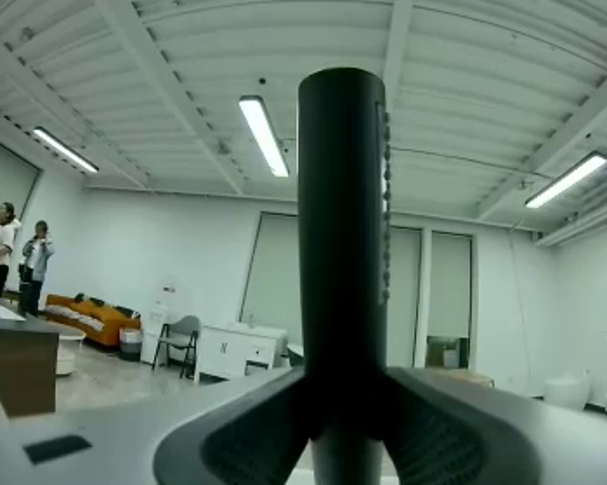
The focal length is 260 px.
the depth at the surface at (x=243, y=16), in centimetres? Roughly 147 centimetres.
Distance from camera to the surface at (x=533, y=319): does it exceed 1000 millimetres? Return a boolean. true
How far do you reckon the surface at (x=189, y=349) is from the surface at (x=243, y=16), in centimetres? approx 367 centimetres
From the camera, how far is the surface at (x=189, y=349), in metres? The surface at (x=189, y=349) sits about 3.36 metres away.
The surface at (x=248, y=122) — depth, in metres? That's 2.09 metres.
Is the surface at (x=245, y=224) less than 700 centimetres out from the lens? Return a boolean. true
